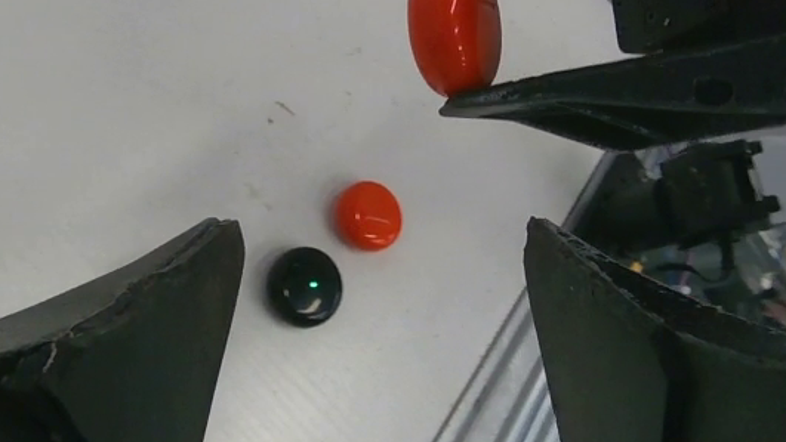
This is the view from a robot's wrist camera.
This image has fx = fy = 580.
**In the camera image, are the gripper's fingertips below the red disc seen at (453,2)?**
Yes.

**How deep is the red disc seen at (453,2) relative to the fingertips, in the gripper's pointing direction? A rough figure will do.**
Counting only the direction the gripper points, the red disc seen at (453,2) is ahead of the jaw tips by 7cm.

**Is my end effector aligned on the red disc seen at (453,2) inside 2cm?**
No.

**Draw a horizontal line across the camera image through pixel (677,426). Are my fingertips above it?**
Yes.

